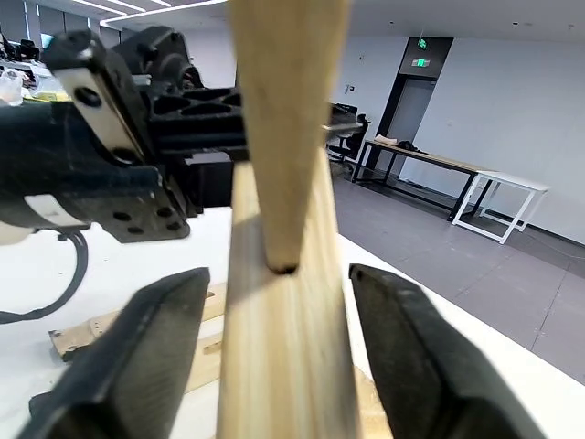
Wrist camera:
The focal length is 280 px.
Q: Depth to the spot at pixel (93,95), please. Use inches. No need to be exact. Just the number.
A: 4
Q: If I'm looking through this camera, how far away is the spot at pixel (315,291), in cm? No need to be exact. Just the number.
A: 9
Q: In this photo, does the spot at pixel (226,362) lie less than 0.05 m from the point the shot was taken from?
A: no
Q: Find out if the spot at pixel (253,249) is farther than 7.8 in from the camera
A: no
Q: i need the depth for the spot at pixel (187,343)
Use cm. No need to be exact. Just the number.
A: 8
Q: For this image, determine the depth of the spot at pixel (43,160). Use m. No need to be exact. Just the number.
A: 0.12
